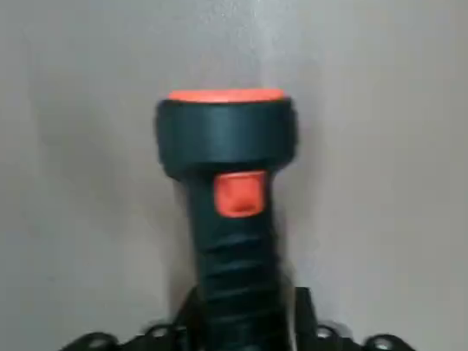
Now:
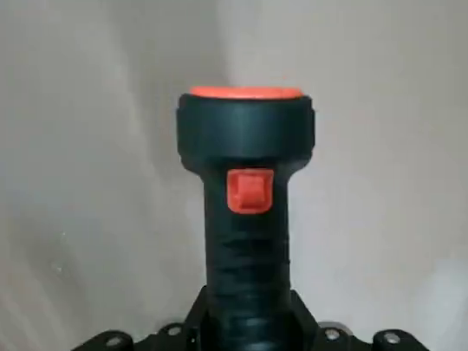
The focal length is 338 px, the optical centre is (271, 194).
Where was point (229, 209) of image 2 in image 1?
moved
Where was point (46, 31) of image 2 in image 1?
[115, 297]
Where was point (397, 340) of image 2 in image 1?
on the gripper
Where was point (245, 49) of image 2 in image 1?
[368, 322]
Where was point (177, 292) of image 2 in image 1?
out of view
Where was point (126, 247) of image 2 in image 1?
out of view
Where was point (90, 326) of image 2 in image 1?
out of view
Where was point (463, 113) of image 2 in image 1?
out of view
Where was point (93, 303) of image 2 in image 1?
out of view
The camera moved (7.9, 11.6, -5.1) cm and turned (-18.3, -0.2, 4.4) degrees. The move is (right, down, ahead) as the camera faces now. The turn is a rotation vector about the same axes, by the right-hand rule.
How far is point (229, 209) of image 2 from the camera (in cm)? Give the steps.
Same point in image 1: it moved, so can't triangulate
Estimated depth ≈ 11.2 cm
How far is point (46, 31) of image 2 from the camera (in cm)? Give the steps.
Same point in image 1: (115, 297)
Lens distortion: small
Corrected for the turn = (115, 297) rotated by (18.3, 0.2, -4.4) degrees = (128, 197)
Shift in y = 197 - 31 = 166 px
Pixels from centre = 197 - 194 = 3 px
Depth = (focal length · move down - pixels from centre · move ahead) / shift = (338 · 11.6 - 3 · (-5.1)) / 166 = (3920.8 - (-15.3)) / 166 = 3936.1 / 166 = 23.7 cm
